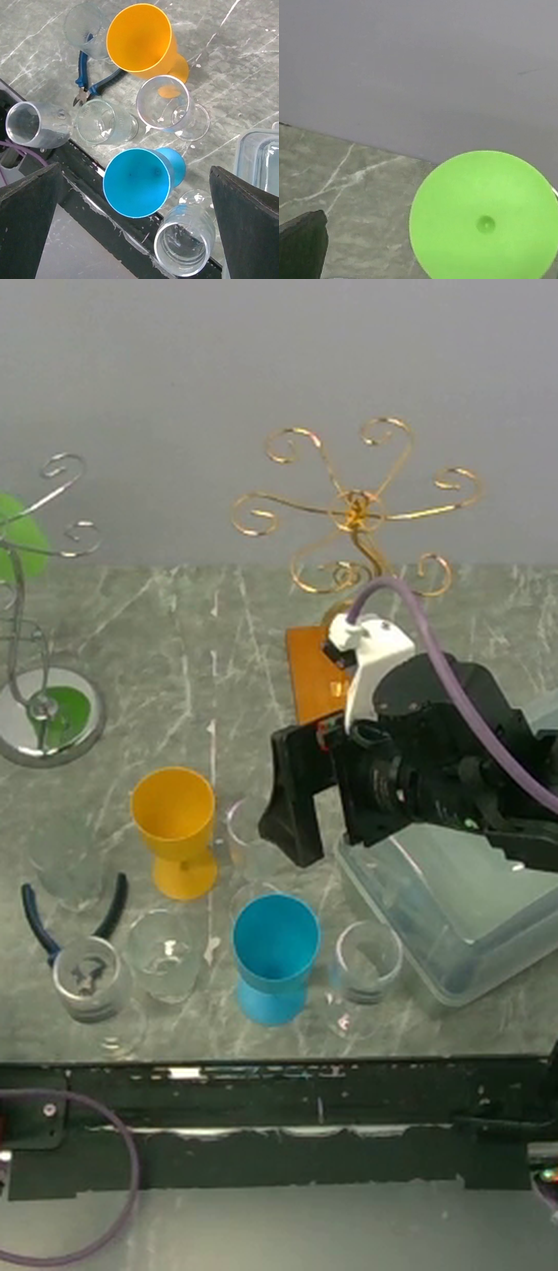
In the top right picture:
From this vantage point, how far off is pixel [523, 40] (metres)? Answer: Approx. 0.380 metres.
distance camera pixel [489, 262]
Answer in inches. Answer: Approx. 8.1 inches.
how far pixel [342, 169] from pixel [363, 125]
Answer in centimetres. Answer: Approx. 6.3 centimetres.
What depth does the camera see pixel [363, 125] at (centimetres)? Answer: Approx. 56.6 centimetres.
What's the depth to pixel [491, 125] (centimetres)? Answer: Approx. 49.9 centimetres.
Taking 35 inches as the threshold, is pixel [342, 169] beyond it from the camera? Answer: No.
